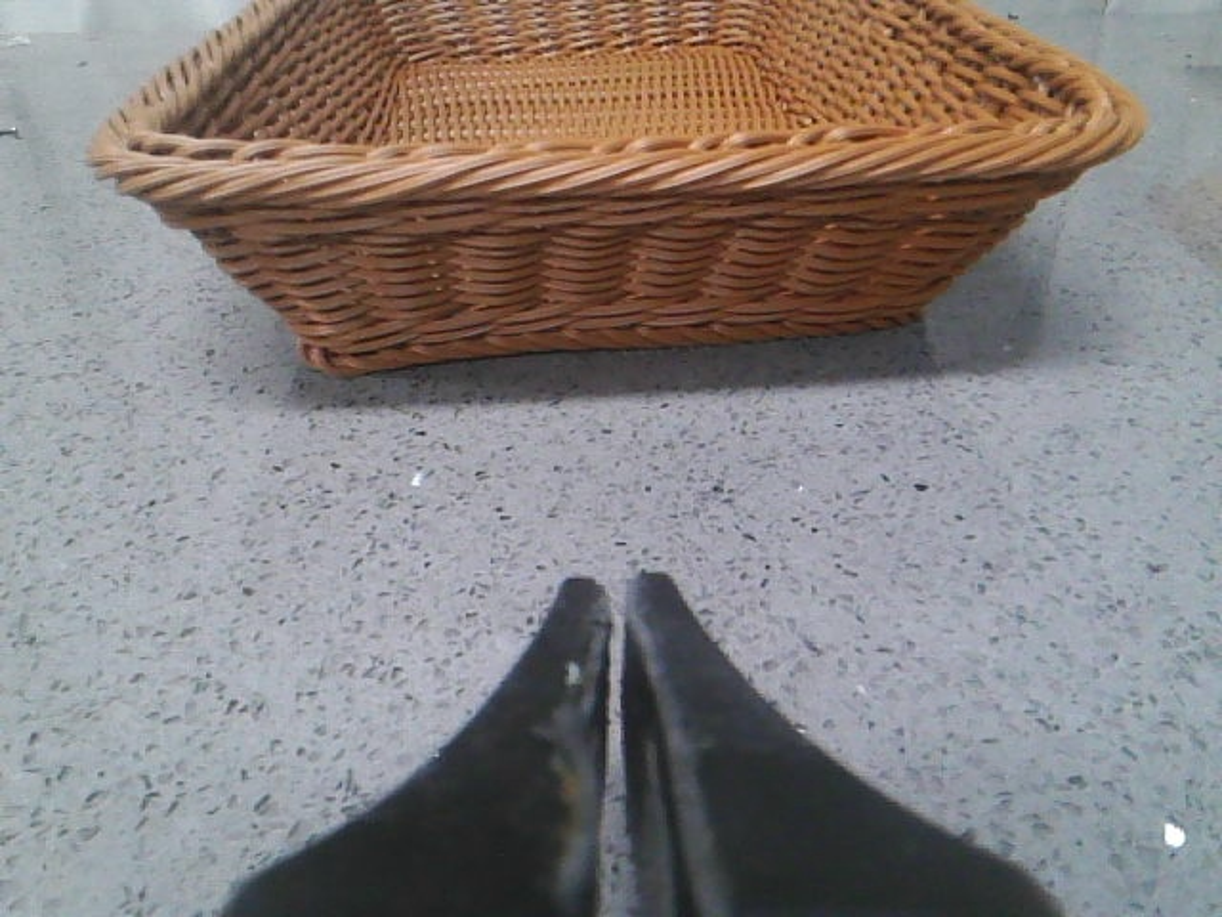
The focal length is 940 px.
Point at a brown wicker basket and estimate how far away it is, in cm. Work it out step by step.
Location: (611, 230)
Endpoints: (119, 187), (1066, 187)
Apparent size = 1066 − 119 = 947 px
True size ≈ 20.4 cm
Distance = focal length × true size / apparent size = 940 × 20.4 / 947 = 20.2 cm
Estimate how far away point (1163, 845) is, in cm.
14.2
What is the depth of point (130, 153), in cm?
19.5
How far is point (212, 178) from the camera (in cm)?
18.8
